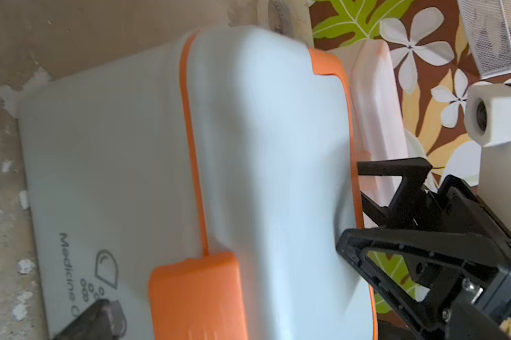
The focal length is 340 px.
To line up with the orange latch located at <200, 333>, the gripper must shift left.
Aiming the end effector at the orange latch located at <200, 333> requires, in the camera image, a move down.
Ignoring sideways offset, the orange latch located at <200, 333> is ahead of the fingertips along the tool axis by 1.5 cm.
